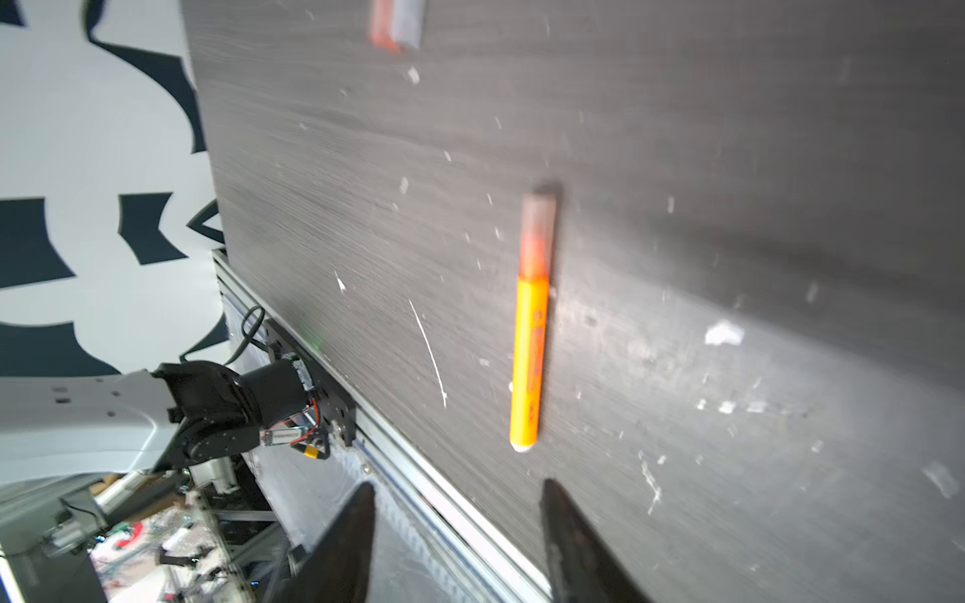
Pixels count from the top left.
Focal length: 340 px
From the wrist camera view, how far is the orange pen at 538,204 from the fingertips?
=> ~4.4 inches.
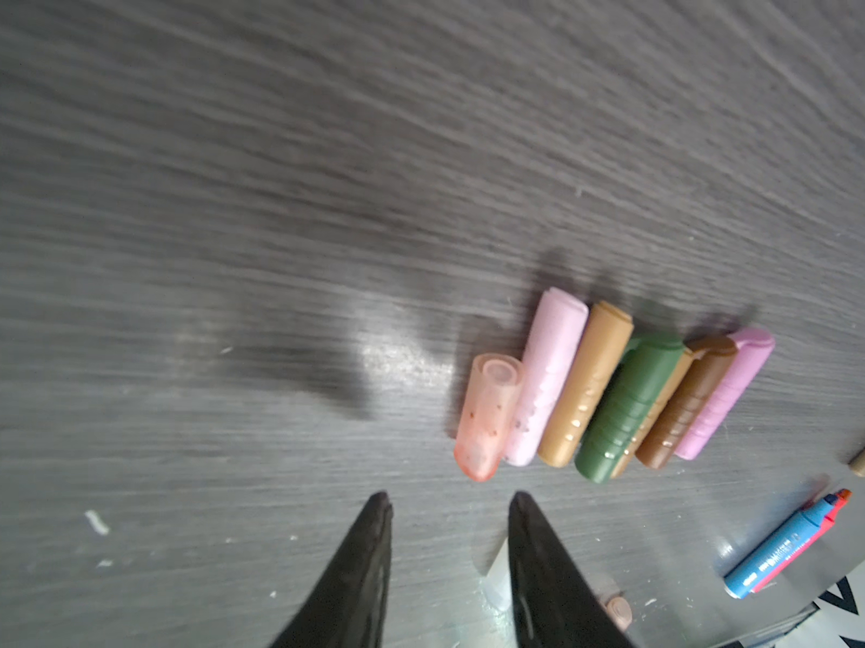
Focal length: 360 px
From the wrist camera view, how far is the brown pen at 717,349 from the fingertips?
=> ~4.3 inches.
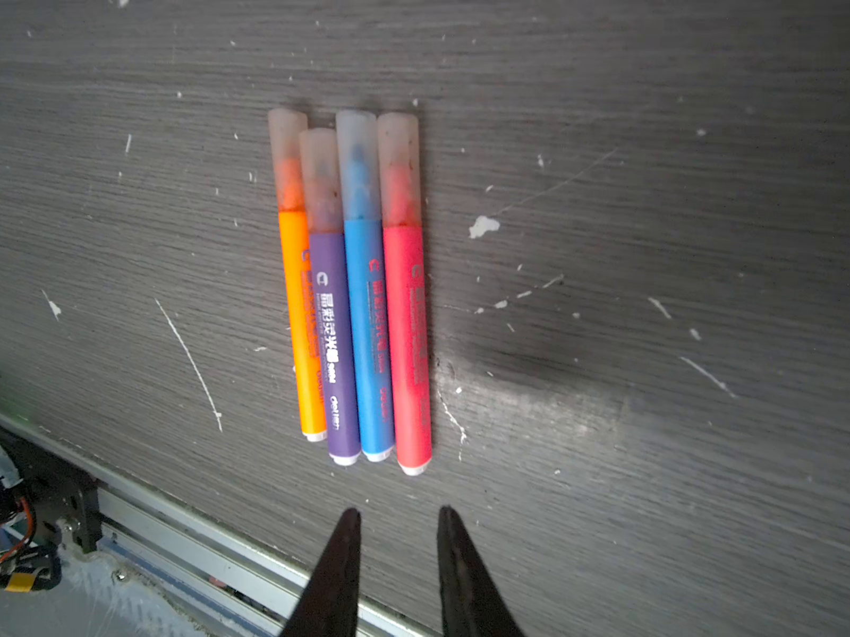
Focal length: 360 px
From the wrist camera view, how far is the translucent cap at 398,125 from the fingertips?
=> ~4.8 inches.
